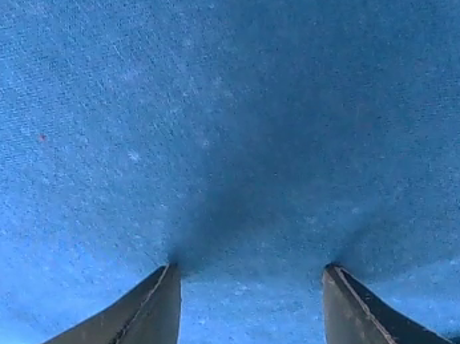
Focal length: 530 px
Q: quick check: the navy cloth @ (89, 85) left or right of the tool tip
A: left
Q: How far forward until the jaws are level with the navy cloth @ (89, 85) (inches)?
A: 0.3
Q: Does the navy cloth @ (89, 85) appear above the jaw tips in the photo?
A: yes
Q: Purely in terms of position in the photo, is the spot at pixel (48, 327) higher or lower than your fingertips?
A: lower
